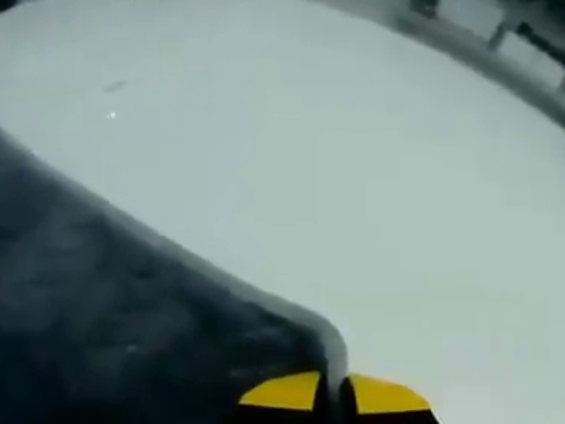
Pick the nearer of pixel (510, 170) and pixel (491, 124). pixel (510, 170)
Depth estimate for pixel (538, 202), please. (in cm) about 25.0 cm
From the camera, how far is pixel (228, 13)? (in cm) about 43.6 cm
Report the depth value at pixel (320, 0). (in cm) about 204.6 cm
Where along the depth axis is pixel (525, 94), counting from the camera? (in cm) about 172.0 cm
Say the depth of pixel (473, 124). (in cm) about 33.2 cm
